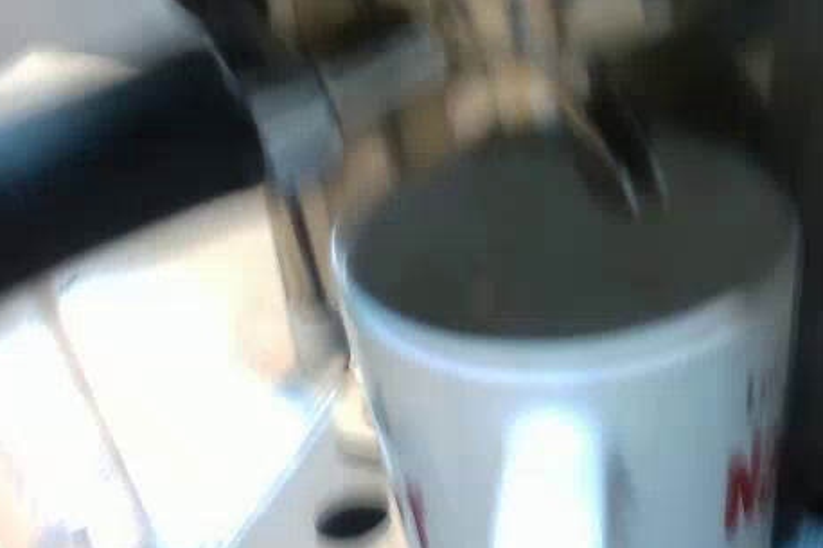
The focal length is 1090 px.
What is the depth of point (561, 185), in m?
0.200
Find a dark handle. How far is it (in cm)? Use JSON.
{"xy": [79, 173], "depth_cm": 13.1}
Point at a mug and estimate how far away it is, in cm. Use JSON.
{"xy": [574, 360], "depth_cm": 17.4}
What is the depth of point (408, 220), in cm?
20.0
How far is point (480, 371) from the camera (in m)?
0.178
